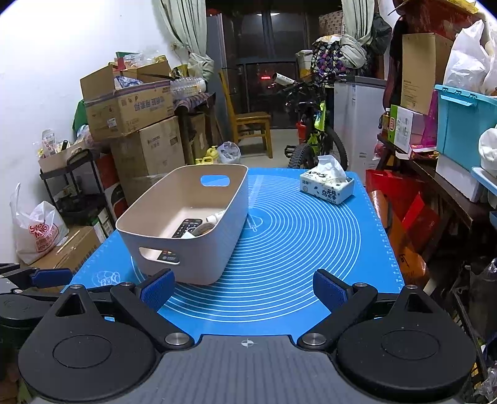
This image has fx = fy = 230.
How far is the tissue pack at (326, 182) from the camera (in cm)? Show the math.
Real size ≈ 7.3 cm
Edges: (322, 199), (329, 173)
Size in pixels = sqrt((329 - 322)^2 + (199 - 173)^2) = 27 px
Depth = focal length * real size / size in pixels = 230 * 7.3 / 27 = 62.2 cm
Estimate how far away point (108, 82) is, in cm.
79.3
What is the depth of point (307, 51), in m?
2.130
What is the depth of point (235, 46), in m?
2.542
